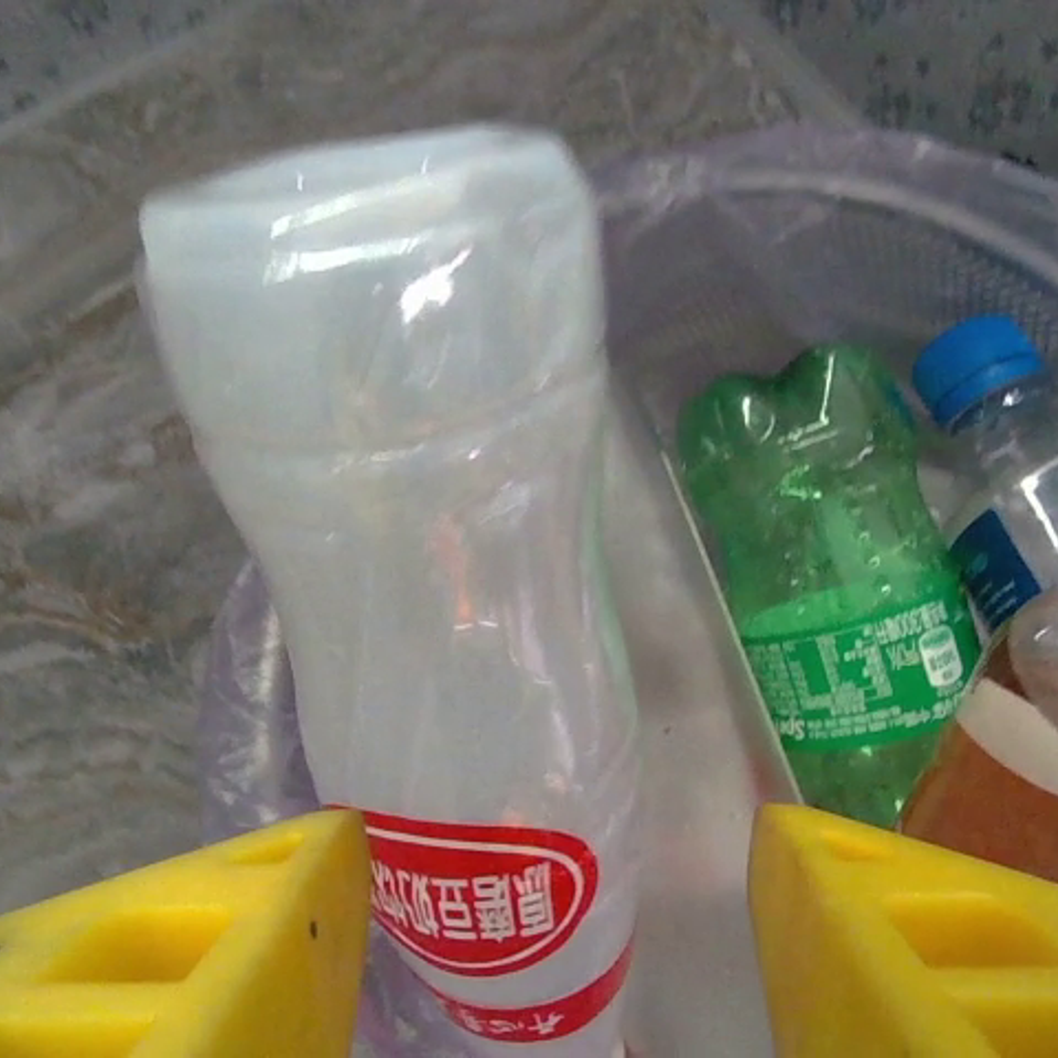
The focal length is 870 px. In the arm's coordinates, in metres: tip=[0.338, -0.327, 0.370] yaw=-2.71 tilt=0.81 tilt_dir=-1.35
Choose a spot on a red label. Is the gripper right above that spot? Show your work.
Red label: pixel (477, 891)
Going straight down, the gripper lands at: (509, 851)
Error right in the picture ≈ -0.004 m
Error up in the picture ≈ -0.006 m
Picture right, in the arm's axes = (cos(yaw), sin(yaw)) = (cos(-2.71), sin(-2.71)) = (-0.908, -0.418)
Picture up, in the arm's axes = (-sin(yaw), cos(yaw)) = (0.418, -0.908)
Move = error right · picture right + error up · picture up = -0.004 · (-0.908, -0.418) + (-0.006) · (0.418, -0.908) = (0.001, 0.007) m
Goal = tip + move = (0.338, -0.327) + (0.001, 0.007) = (0.339, -0.320) m
Distance to move = √(0.001² + 0.007²) = 0.007 m
Lined up (within 0.02 m)? 0.007 < 0.02, so yes
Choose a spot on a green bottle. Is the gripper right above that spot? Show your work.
Green bottle: pixel (832, 596)
Going straight down, the gripper lands at: (509, 851)
Error right in the picture ≈ 0.095 m
Error up in the picture ≈ 0.061 m
Picture right, in the arm's axes = (cos(yaw), sin(yaw)) = (cos(-2.71), sin(-2.71)) = (-0.908, -0.418)
Picture up, in the arm's axes = (-sin(yaw), cos(yaw)) = (0.418, -0.908)
Move = error right · picture right + error up · picture up = 0.095 · (-0.908, -0.418) + 0.061 · (0.418, -0.908) = (-0.061, -0.095) m
Goal = tip + move = (0.338, -0.327) + (-0.061, -0.095) = (0.277, -0.422) m
Distance to move = √((-0.061)² + (-0.095)²) = 0.113 m
Lined up (within 0.02 m)? 0.113 ≥ 0.02, so no
